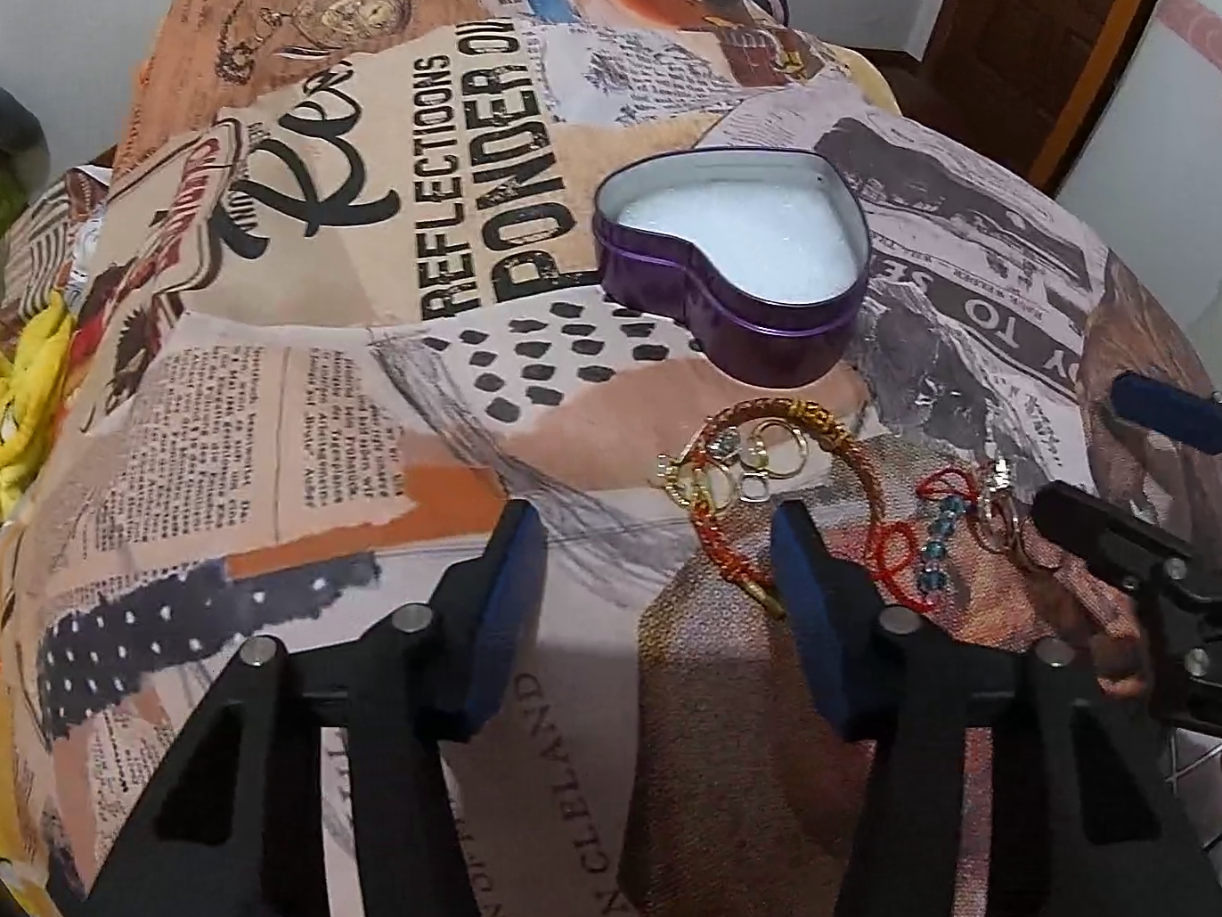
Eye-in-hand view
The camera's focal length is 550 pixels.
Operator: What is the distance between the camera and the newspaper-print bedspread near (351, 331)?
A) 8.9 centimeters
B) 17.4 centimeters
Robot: B)
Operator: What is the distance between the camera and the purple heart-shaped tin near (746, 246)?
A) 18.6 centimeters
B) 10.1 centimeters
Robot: A)
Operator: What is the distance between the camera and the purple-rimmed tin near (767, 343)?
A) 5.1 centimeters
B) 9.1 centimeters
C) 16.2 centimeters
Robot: C)
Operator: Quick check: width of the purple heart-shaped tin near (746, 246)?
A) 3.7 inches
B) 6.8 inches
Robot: A)
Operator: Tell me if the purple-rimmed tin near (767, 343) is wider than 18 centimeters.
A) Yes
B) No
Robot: B)
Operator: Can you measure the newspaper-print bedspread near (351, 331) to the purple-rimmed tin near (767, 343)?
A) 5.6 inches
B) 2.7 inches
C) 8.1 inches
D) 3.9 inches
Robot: A)
